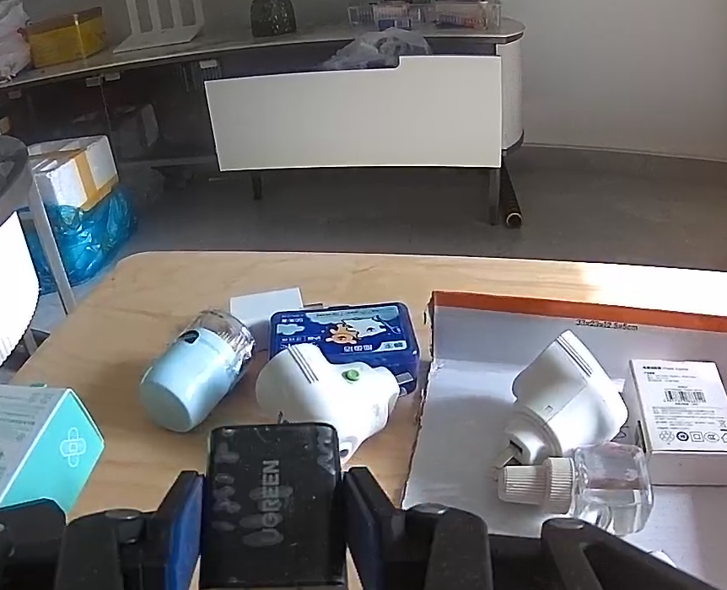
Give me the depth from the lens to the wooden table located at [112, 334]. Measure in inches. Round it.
roughly 18 inches
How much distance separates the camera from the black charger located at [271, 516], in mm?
roughly 122 millimetres
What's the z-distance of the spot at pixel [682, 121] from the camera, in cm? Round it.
roughly 150 centimetres
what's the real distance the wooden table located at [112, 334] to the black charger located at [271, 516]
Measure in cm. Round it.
roughly 37 centimetres
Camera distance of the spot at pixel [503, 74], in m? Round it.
roughly 1.16 metres
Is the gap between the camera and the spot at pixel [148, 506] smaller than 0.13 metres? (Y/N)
N
